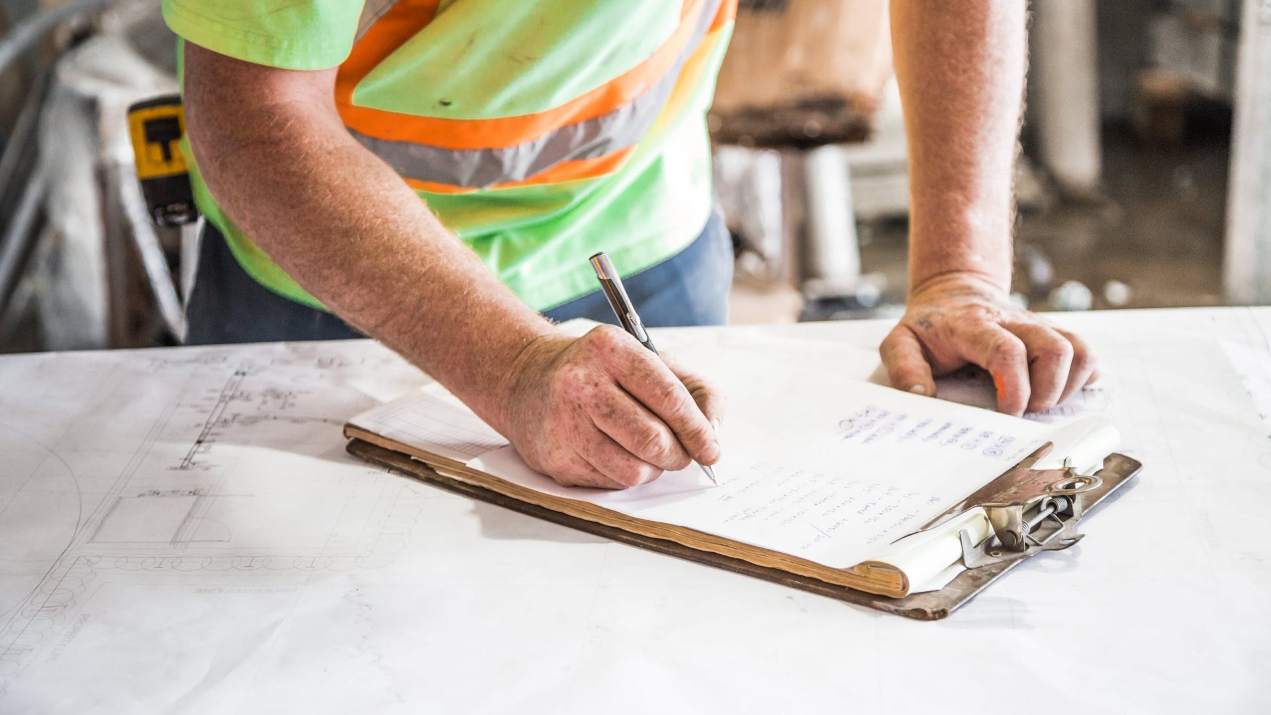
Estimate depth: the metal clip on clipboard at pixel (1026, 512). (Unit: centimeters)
77.8 cm.
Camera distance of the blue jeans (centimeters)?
111.8 cm.
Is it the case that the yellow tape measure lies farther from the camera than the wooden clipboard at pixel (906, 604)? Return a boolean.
True
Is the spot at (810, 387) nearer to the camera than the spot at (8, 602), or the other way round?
The spot at (8, 602).
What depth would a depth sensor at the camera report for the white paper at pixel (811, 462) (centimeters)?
84.3 cm.
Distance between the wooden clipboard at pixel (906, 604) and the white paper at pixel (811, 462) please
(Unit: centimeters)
12.5 cm.
